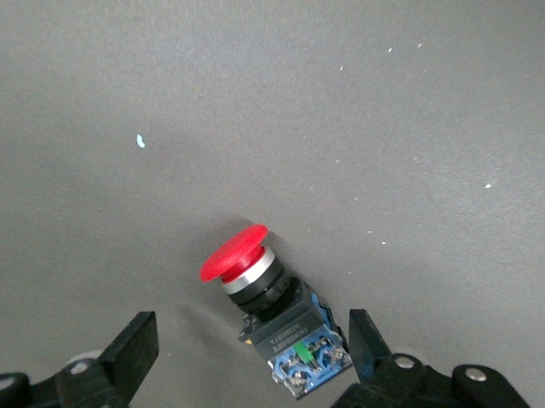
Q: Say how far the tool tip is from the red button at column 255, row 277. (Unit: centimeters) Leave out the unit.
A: 3.5
